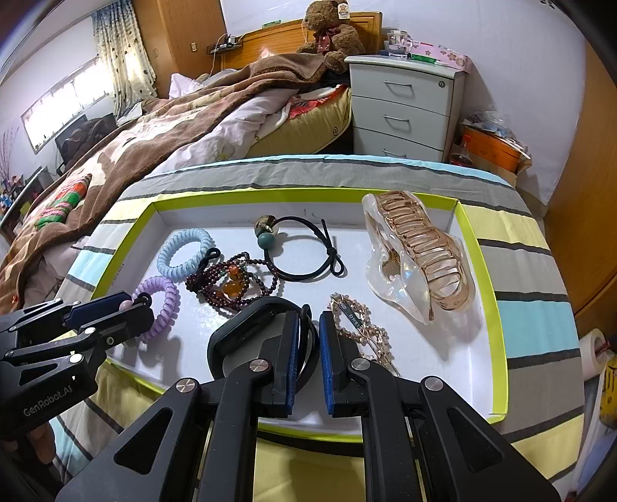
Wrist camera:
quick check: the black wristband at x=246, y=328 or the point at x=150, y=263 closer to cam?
The black wristband at x=246, y=328.
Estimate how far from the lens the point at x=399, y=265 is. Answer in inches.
5.4 in.
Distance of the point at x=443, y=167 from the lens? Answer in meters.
0.229 m.
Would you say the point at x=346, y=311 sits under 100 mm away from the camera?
No.
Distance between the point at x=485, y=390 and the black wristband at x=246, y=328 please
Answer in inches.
5.4 in.
